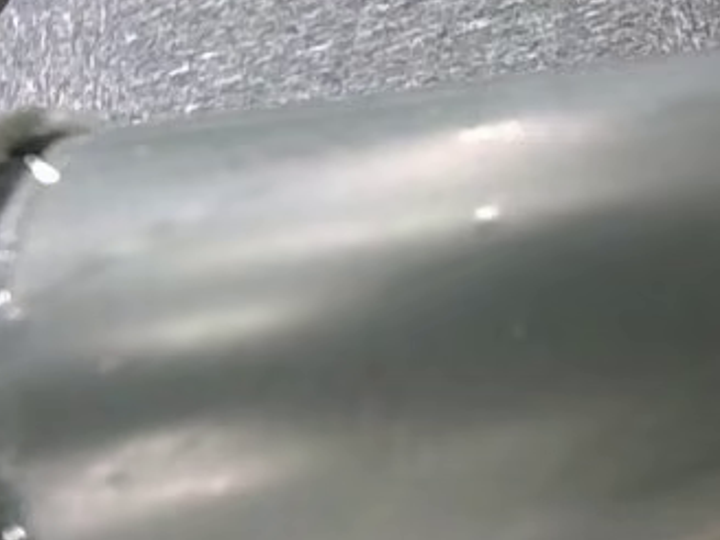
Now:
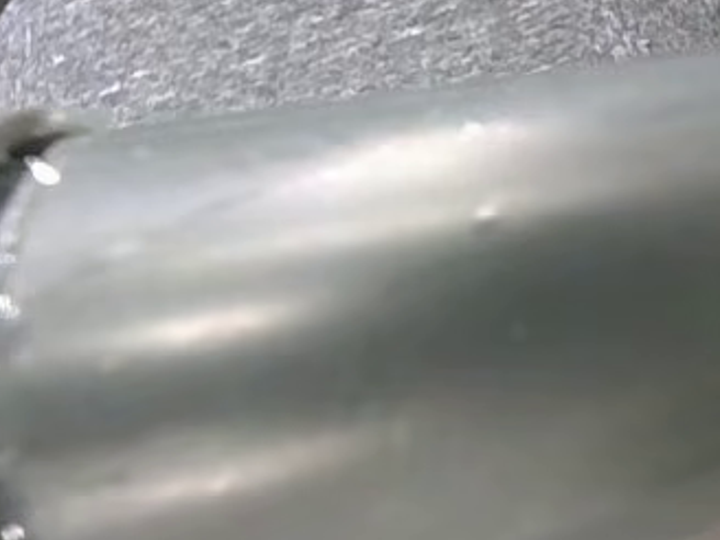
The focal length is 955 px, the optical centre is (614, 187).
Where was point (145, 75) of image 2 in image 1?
[214, 57]
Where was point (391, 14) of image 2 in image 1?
[458, 5]
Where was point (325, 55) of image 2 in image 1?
[391, 45]
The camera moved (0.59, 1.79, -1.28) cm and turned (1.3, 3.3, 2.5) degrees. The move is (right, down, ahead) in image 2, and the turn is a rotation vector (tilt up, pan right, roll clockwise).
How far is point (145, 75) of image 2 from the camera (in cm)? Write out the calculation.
Match in image 1: (214, 57)
Lens distortion: small
With the camera's turn undone = (214, 57) rotated by (-1.3, -3.3, -2.5) degrees = (144, 95)
Shift in y = 95 - 75 = 20 px
Pixels from centre = 95 - 187 = -92 px
Depth = (focal length * move down - pixels from centre * move ahead) / shift = (955 * 1.79 - (-92) * (-1.28)) / 20 = (1709.45 - 117.76) / 20 = 1591.69 / 20 = 79.6 cm
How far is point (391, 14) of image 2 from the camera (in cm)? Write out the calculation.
Match in image 1: (458, 5)
Lens distortion: small
With the camera's turn undone = (458, 5) rotated by (-1.3, -3.3, -2.5) degrees = (394, 34)
Shift in y = 34 - 14 = 20 px
Pixels from centre = 34 - 187 = -153 px
Depth = (focal length * move down - pixels from centre * move ahead) / shift = (955 * 1.79 - (-153) * (-1.28)) / 20 = (1709.45 - 195.84) / 20 = 1513.61 / 20 = 75.7 cm
